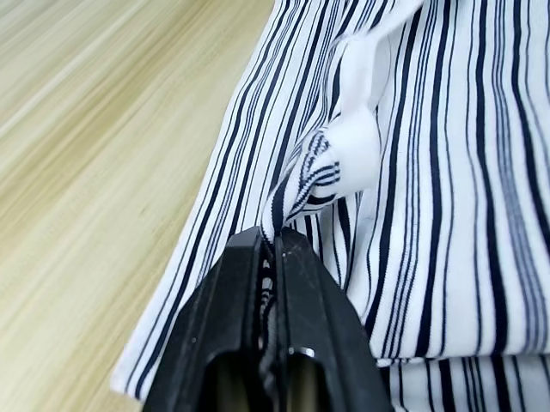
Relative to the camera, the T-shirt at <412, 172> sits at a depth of 12.2 centimeters.
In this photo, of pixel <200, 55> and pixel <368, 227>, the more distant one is pixel <200, 55>.
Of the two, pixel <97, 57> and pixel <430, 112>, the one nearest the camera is pixel <430, 112>.
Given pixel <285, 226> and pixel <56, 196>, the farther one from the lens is pixel <56, 196>.
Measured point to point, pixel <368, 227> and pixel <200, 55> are 20.7 centimeters apart.
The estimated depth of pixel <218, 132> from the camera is 16.6 centimeters.
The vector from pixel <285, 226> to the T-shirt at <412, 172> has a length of 7.4 centimeters.
